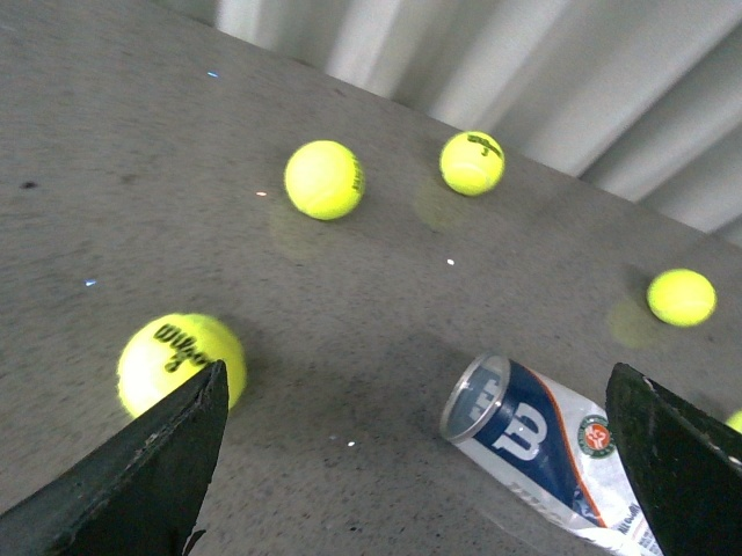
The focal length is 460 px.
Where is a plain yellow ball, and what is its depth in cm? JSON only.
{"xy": [681, 295], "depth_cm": 53.0}
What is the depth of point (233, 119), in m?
0.452
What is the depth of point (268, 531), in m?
0.279
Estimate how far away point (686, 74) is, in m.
0.552
